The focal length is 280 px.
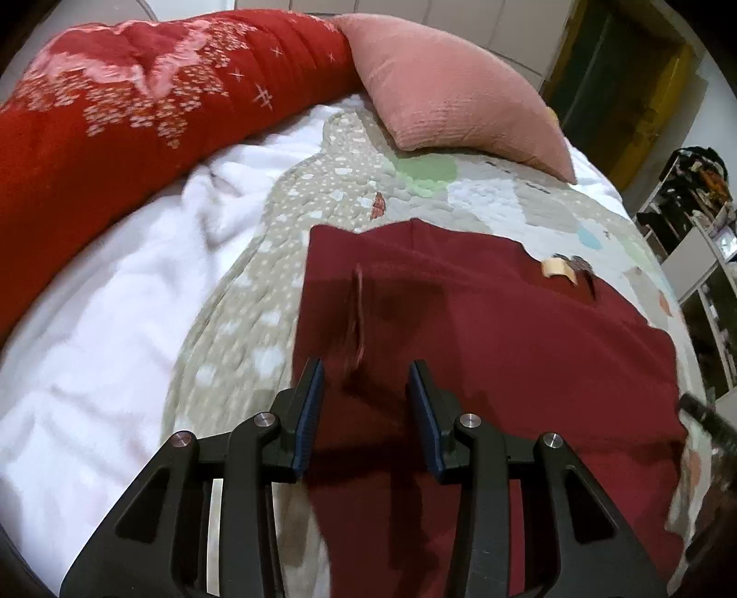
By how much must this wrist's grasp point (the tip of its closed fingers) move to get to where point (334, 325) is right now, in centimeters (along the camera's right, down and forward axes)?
(-1.5, -2.2, 1.2)

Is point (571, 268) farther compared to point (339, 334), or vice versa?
point (571, 268)

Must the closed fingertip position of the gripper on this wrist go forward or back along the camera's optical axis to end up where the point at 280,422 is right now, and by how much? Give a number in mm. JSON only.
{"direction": "back", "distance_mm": 55}

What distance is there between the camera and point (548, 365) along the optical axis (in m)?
0.150

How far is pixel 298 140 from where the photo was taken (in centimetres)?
29.5

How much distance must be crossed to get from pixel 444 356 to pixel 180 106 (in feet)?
0.939

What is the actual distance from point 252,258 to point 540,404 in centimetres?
20.6

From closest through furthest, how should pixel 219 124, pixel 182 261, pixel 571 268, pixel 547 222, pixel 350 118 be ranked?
pixel 182 261
pixel 219 124
pixel 571 268
pixel 547 222
pixel 350 118

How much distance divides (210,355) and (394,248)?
0.126 m

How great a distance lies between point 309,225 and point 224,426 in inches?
5.98

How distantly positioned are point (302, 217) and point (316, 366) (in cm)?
14.0

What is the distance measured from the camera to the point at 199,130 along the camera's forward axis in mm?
196

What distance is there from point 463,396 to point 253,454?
10.7cm

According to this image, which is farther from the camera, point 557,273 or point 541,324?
point 557,273

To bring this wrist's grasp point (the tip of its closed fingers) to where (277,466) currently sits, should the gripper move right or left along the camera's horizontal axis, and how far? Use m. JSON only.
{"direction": "left", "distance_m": 0.023}

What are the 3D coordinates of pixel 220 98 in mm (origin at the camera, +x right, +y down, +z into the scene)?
(-142, -200, 200)

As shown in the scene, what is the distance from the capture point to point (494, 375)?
0.141 meters

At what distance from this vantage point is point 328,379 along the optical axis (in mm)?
120

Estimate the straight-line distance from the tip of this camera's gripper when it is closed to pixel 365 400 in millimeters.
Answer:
17

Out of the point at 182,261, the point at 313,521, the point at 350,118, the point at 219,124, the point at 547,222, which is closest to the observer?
the point at 313,521

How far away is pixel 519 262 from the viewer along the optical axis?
0.217m

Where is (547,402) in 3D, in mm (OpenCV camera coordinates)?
(111, 62, 138)

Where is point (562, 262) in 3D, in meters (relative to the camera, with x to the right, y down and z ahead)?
(0.197, -0.037, 0.230)

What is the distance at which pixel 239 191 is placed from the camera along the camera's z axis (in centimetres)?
22.5

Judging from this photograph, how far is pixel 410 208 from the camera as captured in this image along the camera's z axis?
24.7 cm

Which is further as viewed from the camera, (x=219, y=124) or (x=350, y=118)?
(x=350, y=118)

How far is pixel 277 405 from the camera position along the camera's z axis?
3.38 inches
